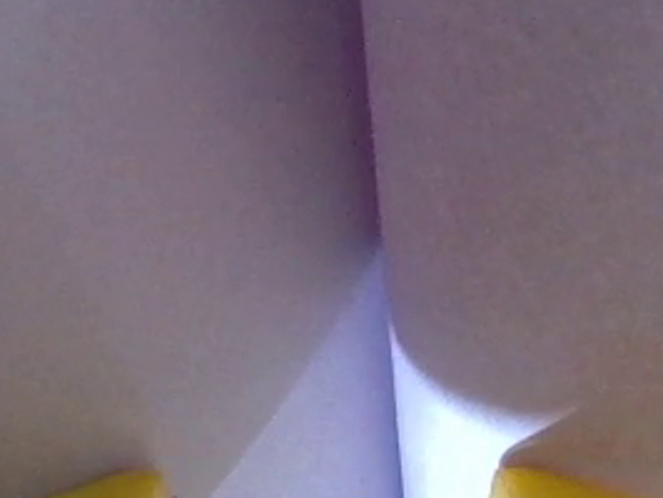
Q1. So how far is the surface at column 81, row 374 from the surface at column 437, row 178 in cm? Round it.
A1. 4

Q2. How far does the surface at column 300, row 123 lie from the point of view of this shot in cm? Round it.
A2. 9

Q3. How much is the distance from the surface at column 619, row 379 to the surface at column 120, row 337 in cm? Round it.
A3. 5

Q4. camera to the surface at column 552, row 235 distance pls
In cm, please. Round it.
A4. 9

